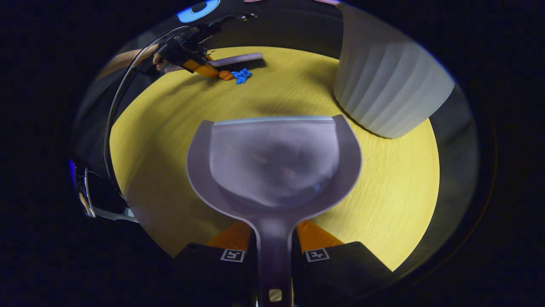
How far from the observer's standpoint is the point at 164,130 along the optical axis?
8.51 inches

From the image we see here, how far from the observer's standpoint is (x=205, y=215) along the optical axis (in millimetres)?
148

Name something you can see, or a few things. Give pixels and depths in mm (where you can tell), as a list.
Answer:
- dustpan (274, 164): 163 mm
- bin (389, 81)
- desk (396, 204)

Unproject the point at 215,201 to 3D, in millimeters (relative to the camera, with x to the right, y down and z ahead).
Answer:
(-59, 51, 124)

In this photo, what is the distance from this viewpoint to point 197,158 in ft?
0.49

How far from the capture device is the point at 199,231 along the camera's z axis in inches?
5.46

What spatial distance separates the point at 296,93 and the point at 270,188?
0.19m

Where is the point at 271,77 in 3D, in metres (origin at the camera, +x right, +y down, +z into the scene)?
(-0.005, -0.196, 0.252)

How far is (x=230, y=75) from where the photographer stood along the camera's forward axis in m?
0.24

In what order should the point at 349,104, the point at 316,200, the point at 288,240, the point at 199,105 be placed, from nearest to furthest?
1. the point at 288,240
2. the point at 316,200
3. the point at 349,104
4. the point at 199,105

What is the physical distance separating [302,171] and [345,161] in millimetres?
54

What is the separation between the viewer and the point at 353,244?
0.202 ft

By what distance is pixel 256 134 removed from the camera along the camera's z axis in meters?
0.18

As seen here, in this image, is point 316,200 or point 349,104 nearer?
point 316,200

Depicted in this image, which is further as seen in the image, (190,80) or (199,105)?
(190,80)

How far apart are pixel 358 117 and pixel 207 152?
23.0 cm

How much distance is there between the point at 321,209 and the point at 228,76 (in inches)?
12.86

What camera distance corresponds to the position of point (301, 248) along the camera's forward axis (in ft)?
0.24
